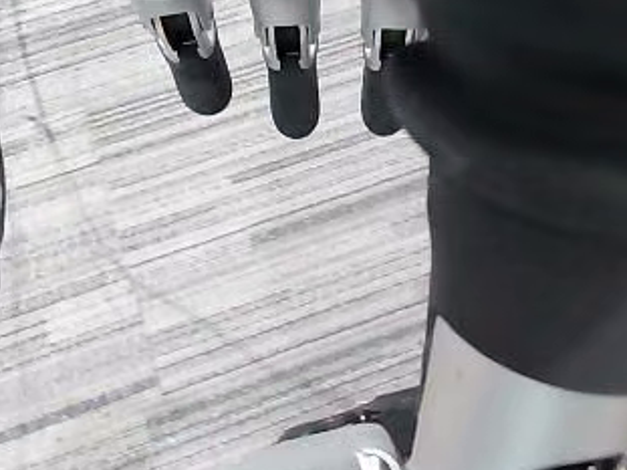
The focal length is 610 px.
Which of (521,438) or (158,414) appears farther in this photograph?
(158,414)

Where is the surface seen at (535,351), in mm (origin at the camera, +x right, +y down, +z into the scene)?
(25, 13, 66)

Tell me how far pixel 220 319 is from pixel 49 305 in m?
0.16

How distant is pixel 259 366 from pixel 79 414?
157mm

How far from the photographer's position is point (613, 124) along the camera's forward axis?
53 millimetres

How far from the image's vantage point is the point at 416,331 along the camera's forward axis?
534 mm

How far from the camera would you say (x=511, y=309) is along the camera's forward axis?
0.07 meters

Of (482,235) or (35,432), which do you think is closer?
(482,235)

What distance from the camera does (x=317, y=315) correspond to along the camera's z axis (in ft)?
1.79

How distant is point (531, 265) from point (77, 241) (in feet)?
1.90

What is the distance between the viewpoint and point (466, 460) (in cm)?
7.8

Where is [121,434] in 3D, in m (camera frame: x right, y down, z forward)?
(-0.161, 0.170, 0.520)

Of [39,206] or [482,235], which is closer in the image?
[482,235]

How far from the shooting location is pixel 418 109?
6.5 centimetres

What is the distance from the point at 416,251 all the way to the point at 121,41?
38.2 centimetres

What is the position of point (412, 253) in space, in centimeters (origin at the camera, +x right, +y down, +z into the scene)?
(9.3, 1.7, 56.1)

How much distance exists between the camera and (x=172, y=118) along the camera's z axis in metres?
0.63

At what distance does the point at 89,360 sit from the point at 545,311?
1.772 feet

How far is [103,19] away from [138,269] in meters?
0.29

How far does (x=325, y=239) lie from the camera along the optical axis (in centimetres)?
57.2

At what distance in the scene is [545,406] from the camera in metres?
0.07
